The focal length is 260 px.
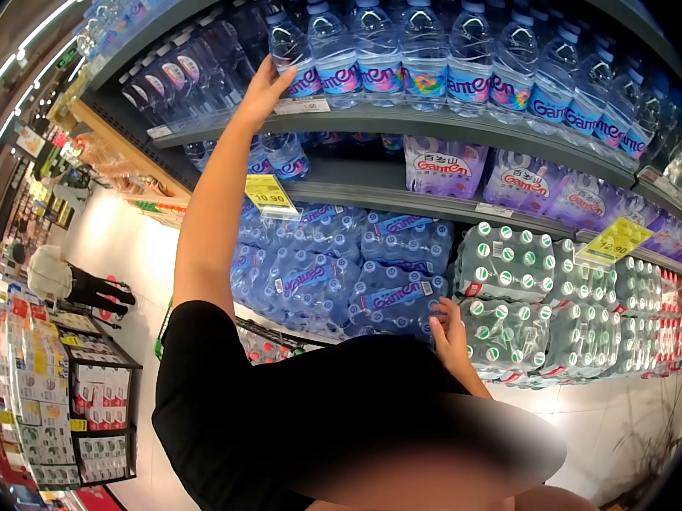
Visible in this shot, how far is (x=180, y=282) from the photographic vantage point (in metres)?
0.292

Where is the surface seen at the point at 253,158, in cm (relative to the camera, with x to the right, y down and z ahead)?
(-25.3, -28.4, 69.8)

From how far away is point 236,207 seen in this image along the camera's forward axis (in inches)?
14.23

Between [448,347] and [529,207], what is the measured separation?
1.365 feet

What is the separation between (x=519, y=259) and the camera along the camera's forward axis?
20.71 inches

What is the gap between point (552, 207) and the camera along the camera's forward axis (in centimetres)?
50.5

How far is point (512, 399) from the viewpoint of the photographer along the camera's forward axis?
1240mm

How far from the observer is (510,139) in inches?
15.32

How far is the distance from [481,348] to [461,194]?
0.373 m

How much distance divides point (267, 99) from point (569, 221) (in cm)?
79.2

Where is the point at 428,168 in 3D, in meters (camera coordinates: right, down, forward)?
(0.200, -0.196, 0.548)

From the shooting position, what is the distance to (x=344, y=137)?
2.456 feet

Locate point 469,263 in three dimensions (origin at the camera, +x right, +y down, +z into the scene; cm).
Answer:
(31.7, 2.0, 59.0)

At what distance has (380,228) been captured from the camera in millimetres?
766

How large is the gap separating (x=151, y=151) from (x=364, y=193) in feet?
2.294

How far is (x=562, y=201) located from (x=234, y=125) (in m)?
0.730

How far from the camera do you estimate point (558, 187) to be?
42.7 centimetres

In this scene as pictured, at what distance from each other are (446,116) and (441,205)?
1.066 ft
